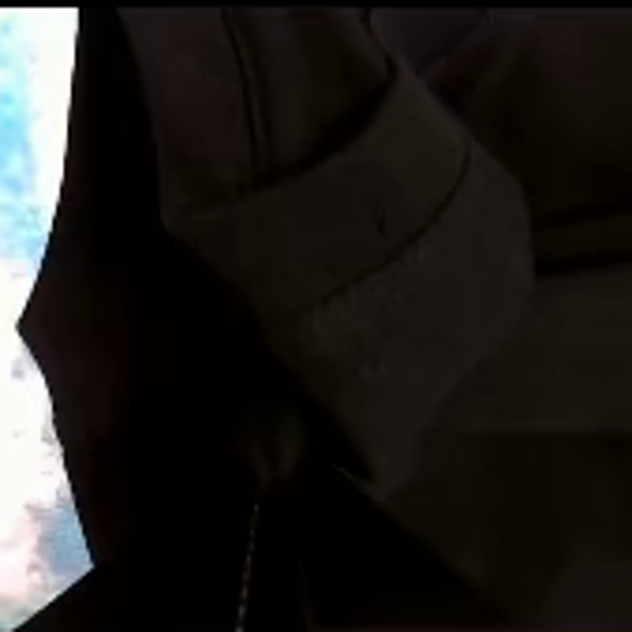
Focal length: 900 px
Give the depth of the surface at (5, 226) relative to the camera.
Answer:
about 7.9 in
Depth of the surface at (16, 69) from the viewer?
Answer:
about 7.6 in
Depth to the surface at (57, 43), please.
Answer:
about 7.6 in
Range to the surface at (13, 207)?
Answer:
about 7.9 in
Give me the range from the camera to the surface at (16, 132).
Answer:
about 7.7 in
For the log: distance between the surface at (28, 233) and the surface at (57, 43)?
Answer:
about 1.7 in
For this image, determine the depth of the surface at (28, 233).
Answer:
about 8.0 in
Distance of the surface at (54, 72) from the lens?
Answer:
about 7.7 in
